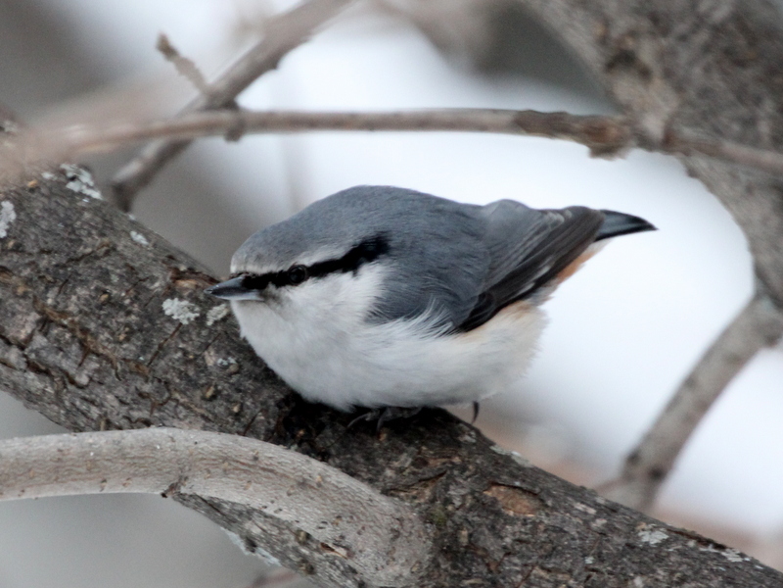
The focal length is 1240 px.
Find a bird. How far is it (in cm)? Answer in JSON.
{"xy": [405, 295], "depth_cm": 34.1}
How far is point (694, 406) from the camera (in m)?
0.389
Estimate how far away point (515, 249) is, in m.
0.375
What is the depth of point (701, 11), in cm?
33.6
